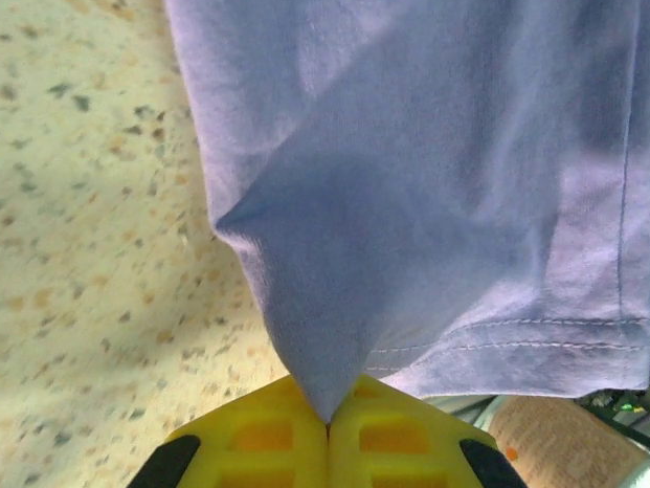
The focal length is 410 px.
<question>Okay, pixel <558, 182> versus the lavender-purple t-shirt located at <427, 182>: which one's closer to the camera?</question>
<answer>It's the lavender-purple t-shirt located at <427, 182>.</answer>
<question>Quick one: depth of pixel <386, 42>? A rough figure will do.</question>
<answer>Maybe 3 inches.</answer>
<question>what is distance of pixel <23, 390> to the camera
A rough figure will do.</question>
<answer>I'd estimate 3 inches.</answer>
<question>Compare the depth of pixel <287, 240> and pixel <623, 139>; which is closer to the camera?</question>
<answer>Pixel <287, 240> is the nearer one.</answer>
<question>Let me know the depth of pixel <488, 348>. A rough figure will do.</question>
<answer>Maybe 5 inches.</answer>
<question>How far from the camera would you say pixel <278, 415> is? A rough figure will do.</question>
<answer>Roughly 3 inches from the viewpoint.</answer>
